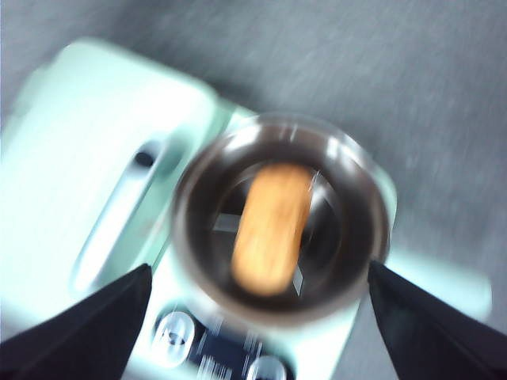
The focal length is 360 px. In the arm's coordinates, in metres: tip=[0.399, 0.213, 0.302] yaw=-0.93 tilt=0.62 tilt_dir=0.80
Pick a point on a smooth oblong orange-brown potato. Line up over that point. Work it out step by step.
Smooth oblong orange-brown potato: at (271, 226)
Spot straight below the gripper: (281, 276)
Error right in the picture: about -0.005 m
Error up in the picture: about 0.033 m
Picture right, in the arm's axes = (cos(yaw), sin(yaw)) = (cos(-0.93), sin(-0.93)) = (0.598, -0.802)
Picture up, in the arm's axes = (-sin(yaw), cos(yaw)) = (0.802, 0.598)
Move = error right * picture right + error up * picture up = -0.005 * (0.598, -0.802) + 0.033 * (0.802, 0.598) = (0.023, 0.024) m
New position = tip + move = (0.399, 0.213) + (0.023, 0.024) = (0.422, 0.237) m
Length of the move = sqrt(0.023^2 + 0.024^2) = 0.033 m
Lined up before moving (within 0.02 m)? 0.033 >= 0.02, so no
